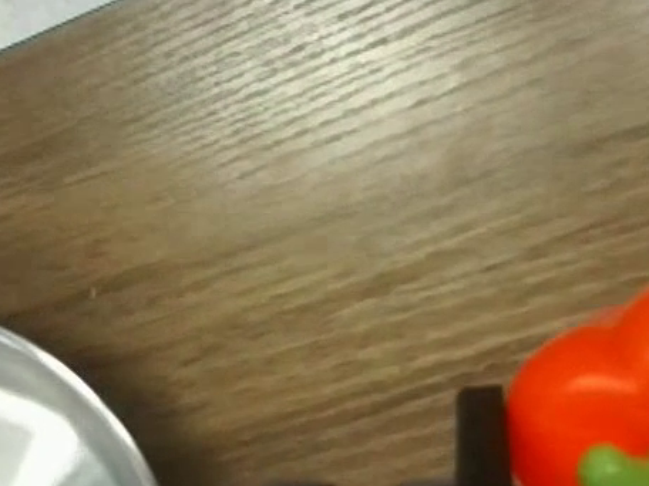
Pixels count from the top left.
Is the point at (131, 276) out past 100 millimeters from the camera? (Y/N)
Y.
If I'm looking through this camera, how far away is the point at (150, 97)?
The camera is 288 millimeters from the point at (150, 97).
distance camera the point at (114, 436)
Around 274 millimeters.
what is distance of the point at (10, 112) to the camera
The depth is 301 millimeters.
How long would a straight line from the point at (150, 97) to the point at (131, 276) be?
Estimated: 47 millimeters.
